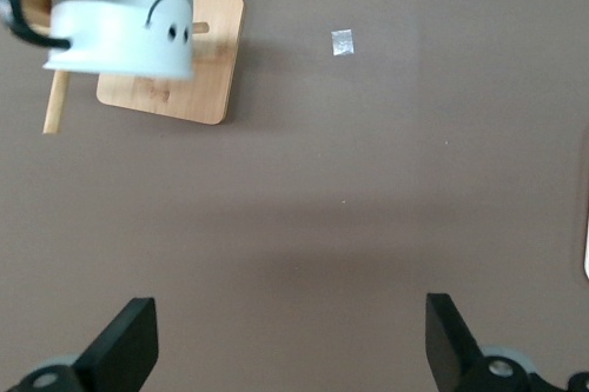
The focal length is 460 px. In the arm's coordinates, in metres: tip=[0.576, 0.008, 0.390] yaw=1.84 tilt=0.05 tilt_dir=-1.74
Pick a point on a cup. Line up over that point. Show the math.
Cup: at (121, 21)
Going straight down, the gripper lands at: (331, 162)
Gap right in the image ≈ -0.116 m
Gap up in the image ≈ 0.125 m
Image right, in the arm's axes = (cos(yaw), sin(yaw)) = (cos(1.84), sin(1.84)) = (-0.266, 0.964)
Image up, in the arm's axes = (-sin(yaw), cos(yaw)) = (-0.964, -0.266)
Move = gap right × image right + gap up × image up = -0.116 × (-0.266, 0.964) + 0.125 × (-0.964, -0.266) = (-0.090, -0.145) m
New position = tip + move = (0.576, 0.008) + (-0.090, -0.145) = (0.486, -0.137) m
Distance to move = √((-0.090)² + (-0.145)²) = 0.171 m
Lined up to begin with (within 0.02 m)? 0.171 ≥ 0.02, so no
